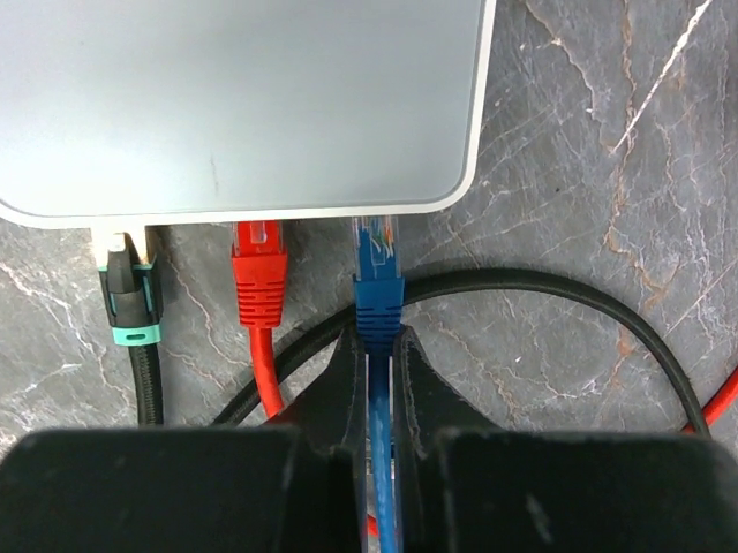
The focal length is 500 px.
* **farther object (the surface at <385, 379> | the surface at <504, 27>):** surface at <504, 27>
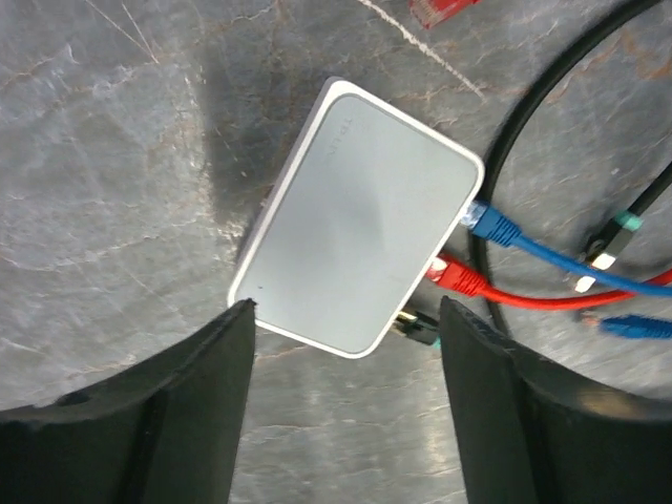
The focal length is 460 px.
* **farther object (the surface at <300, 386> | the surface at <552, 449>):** surface at <300, 386>
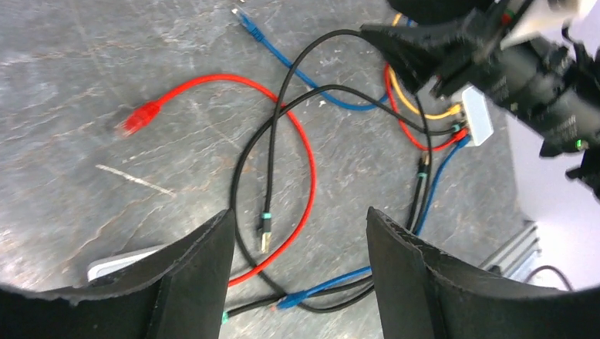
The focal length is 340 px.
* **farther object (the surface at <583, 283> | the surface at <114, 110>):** surface at <583, 283>
